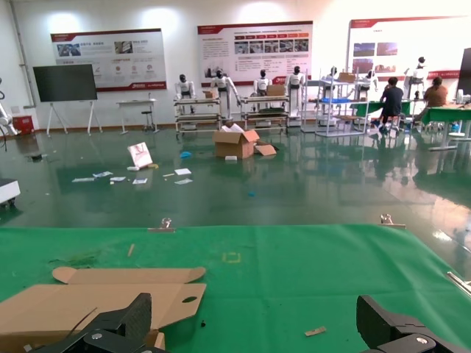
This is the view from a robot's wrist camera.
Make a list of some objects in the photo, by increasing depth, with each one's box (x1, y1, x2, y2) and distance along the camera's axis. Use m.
- open cardboard box: [0, 267, 206, 353]; 0.428 m
- white paper bag: [128, 142, 153, 168]; 4.025 m
- flattened cardboard box: [213, 130, 259, 159]; 4.228 m
- white humanoid robot: [403, 57, 428, 99]; 6.023 m
- white poster board: [347, 16, 471, 81]; 6.160 m
- red box: [13, 115, 35, 135]; 6.347 m
- metal shelf rack: [174, 98, 221, 136]; 6.454 m
- black television screen: [33, 64, 97, 102]; 6.457 m
- metal shelf rack: [241, 96, 288, 131]; 6.461 m
- white poster board: [51, 29, 166, 92]; 6.630 m
- white humanoid robot: [252, 69, 272, 127]; 6.706 m
- white humanoid robot: [285, 65, 305, 127]; 6.793 m
- white poster board: [198, 21, 313, 87]; 6.839 m
- white humanoid robot: [210, 70, 241, 120]; 6.876 m
- white humanoid robot: [175, 74, 196, 130]; 6.951 m
- white desk: [116, 99, 158, 135]; 7.051 m

